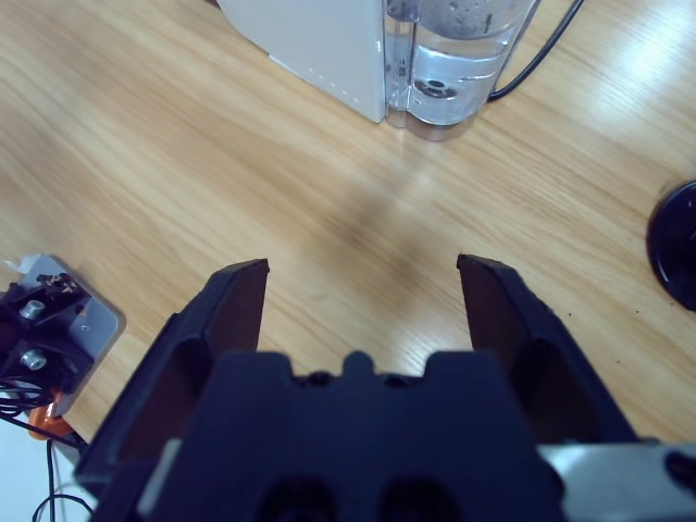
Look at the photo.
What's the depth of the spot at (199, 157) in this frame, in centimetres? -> Its depth is about 29.4 cm.
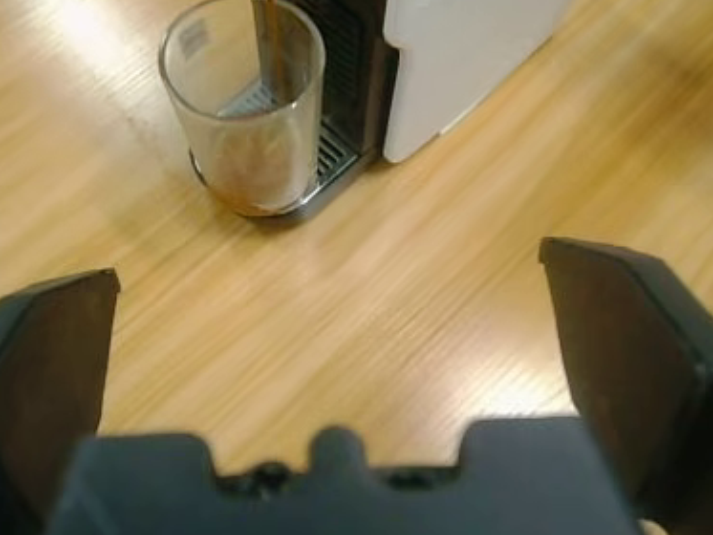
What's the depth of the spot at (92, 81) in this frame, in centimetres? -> Its depth is about 37.4 cm.
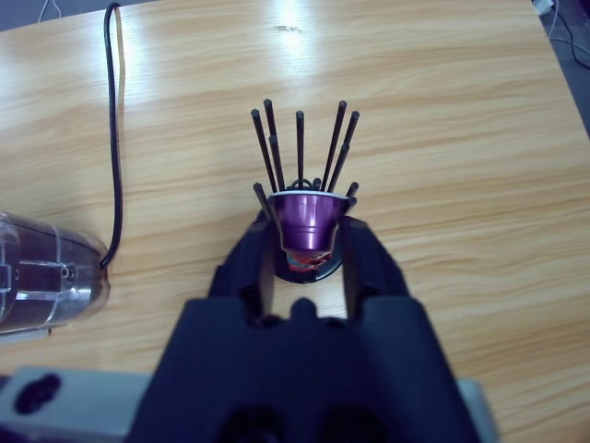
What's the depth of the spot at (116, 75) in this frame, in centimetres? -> Its depth is about 34.5 cm.
